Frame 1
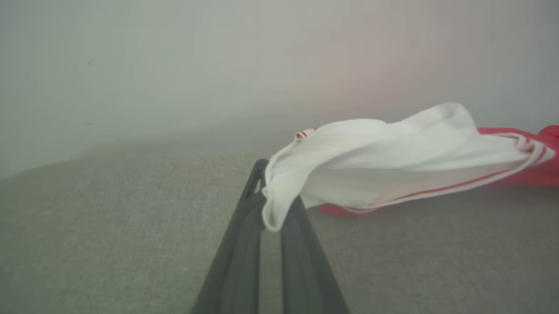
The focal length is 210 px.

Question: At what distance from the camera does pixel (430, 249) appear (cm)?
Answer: 17.3

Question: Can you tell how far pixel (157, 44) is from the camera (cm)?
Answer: 28.6

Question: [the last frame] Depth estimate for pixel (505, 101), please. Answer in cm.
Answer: 33.4

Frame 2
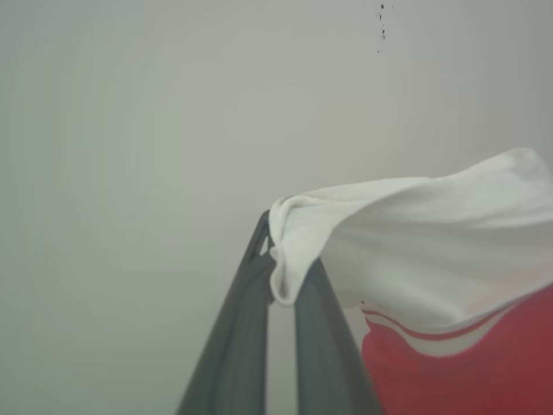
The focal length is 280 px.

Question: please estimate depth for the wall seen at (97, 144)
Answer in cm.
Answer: 39.7

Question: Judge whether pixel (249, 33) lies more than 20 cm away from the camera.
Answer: Yes

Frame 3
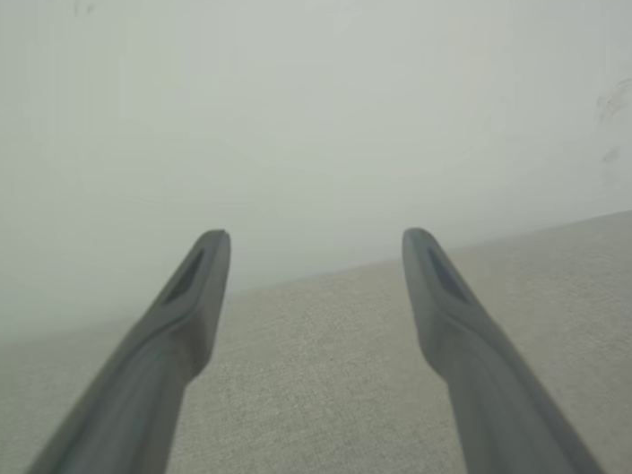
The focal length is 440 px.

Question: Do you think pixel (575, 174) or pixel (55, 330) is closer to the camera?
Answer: pixel (55, 330)

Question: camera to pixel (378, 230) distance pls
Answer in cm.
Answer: 60.6

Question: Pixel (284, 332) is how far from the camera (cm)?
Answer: 34.4

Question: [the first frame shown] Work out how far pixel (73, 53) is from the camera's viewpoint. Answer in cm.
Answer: 29.3

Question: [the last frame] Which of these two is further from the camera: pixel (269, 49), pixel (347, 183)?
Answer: pixel (347, 183)

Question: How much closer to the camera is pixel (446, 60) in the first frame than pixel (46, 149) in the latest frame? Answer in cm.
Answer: 14.9

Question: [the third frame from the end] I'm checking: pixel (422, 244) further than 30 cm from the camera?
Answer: No

